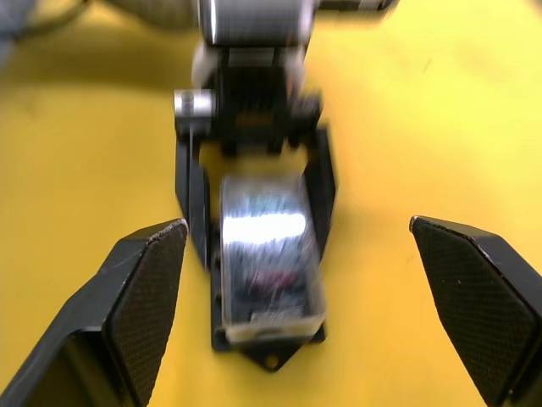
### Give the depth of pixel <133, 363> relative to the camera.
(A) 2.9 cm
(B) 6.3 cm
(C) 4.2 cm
(B)

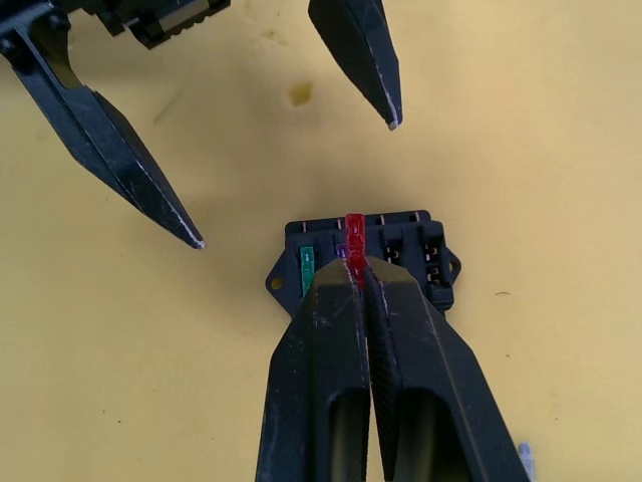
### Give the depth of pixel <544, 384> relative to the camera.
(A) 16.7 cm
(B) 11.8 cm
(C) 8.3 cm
(A)

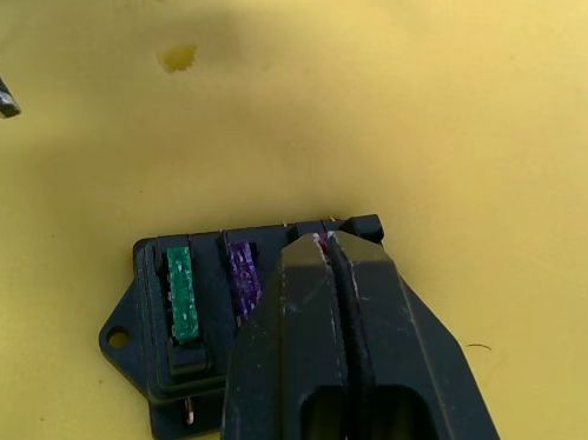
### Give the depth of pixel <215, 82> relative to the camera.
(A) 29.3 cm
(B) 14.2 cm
(B)

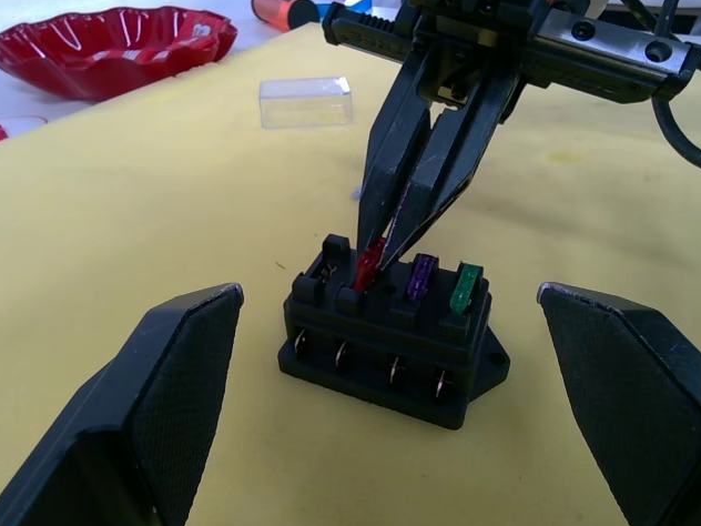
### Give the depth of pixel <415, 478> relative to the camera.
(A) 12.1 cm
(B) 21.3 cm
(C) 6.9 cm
(A)

